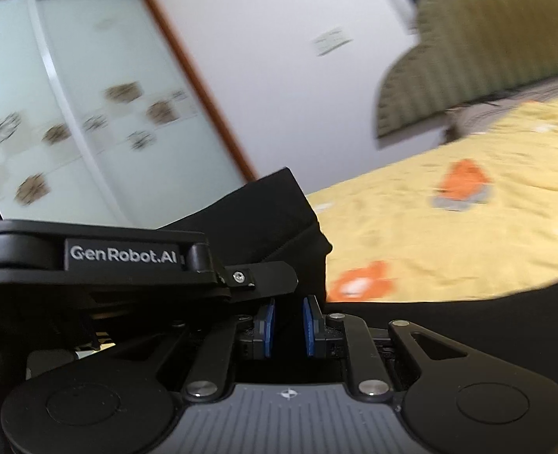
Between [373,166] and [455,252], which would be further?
[373,166]

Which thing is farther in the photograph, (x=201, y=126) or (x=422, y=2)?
(x=201, y=126)

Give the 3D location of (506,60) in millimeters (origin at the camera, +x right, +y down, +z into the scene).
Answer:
(972, -735, 820)

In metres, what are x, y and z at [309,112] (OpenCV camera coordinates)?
(0.152, -0.583, 1.407)

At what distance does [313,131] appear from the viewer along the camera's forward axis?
1.448m

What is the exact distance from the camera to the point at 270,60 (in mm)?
1351

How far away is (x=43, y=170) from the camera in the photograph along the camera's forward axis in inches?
29.87

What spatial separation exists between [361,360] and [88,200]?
3.590ft

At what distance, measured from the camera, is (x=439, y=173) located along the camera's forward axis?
1.649ft

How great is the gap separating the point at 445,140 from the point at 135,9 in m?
1.895

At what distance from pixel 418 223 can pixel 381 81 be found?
3.535 feet

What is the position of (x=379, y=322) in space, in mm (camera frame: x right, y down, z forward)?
(91, 86, 244)

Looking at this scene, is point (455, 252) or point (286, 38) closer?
point (455, 252)

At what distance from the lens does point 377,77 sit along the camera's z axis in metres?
1.180

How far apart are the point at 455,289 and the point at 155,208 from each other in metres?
1.143

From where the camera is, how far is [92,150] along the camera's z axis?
37.46 inches

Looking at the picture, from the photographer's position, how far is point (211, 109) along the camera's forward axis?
158.1 cm

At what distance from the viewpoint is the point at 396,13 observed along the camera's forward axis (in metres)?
0.999

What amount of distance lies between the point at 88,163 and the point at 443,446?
119.3cm

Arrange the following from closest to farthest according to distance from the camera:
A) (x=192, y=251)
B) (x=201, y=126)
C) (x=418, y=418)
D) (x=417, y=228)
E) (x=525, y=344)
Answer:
(x=418, y=418) → (x=192, y=251) → (x=525, y=344) → (x=417, y=228) → (x=201, y=126)

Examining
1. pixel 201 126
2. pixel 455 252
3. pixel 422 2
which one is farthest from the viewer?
pixel 201 126

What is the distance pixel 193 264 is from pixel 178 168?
1.343 m

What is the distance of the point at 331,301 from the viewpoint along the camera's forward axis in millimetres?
338
